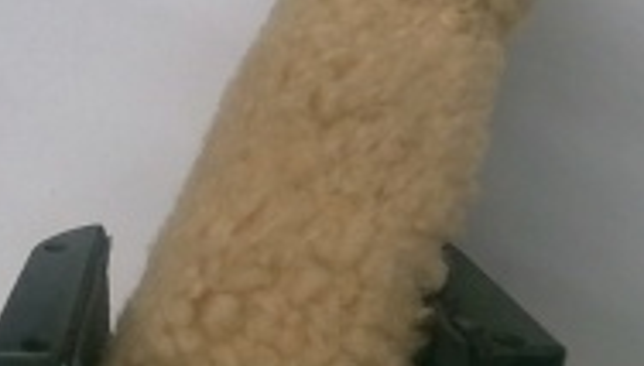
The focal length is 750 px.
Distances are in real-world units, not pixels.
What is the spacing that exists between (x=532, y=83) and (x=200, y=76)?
9.5 cm

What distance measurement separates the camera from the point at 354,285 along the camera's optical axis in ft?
0.264

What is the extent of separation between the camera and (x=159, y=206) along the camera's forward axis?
8.69 inches

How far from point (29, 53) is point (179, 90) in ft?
0.205

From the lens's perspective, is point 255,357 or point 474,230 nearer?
point 255,357

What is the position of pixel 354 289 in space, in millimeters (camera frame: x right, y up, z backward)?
(3, -11, -80)

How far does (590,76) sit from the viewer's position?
21.2cm

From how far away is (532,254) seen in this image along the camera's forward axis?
197 mm

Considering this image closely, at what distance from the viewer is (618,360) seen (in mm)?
185

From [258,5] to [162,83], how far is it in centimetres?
3.9

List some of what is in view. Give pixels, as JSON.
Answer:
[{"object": "fleece roll", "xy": [412, 35]}]

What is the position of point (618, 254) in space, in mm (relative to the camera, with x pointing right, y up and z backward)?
(69, -18, -194)

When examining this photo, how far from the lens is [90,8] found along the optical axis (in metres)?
0.254

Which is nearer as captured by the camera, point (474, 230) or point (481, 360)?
point (481, 360)

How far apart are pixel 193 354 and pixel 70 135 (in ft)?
0.577

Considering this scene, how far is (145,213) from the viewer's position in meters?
0.220

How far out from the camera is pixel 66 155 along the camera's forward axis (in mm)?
233
